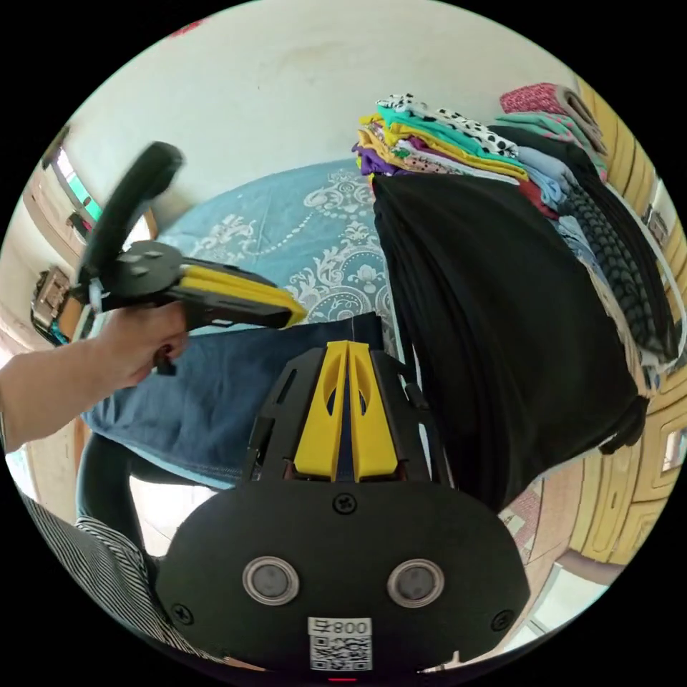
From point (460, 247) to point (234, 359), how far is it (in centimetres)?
39.5

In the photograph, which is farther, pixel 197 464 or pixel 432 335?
pixel 197 464

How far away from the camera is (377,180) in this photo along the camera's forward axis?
0.254 metres

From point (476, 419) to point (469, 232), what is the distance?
0.216 metres

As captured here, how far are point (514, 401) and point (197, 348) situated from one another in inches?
20.61

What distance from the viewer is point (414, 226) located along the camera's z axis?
203 mm

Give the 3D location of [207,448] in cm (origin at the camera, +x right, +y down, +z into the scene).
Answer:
(-24.4, 17.2, 27.8)

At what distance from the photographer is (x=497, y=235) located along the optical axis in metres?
0.193

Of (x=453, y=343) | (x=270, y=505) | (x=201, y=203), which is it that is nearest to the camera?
(x=270, y=505)

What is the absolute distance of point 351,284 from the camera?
1.245ft

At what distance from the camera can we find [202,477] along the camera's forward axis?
0.895 feet

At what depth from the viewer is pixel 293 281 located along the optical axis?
40.6 cm

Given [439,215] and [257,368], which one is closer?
[439,215]

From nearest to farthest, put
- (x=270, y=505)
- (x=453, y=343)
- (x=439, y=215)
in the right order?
1. (x=270, y=505)
2. (x=453, y=343)
3. (x=439, y=215)

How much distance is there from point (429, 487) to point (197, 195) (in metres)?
1.400

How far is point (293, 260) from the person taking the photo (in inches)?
17.10

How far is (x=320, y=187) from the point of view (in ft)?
1.889

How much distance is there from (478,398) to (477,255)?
0.531ft

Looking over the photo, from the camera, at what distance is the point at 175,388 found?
0.337 meters

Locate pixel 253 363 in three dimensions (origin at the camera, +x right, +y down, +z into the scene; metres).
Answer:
(-0.164, 0.025, 0.331)

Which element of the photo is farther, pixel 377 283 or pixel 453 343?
pixel 377 283

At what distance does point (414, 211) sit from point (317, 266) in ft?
0.823

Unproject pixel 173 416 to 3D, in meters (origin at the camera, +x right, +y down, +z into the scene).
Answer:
(-0.360, 0.137, 0.311)
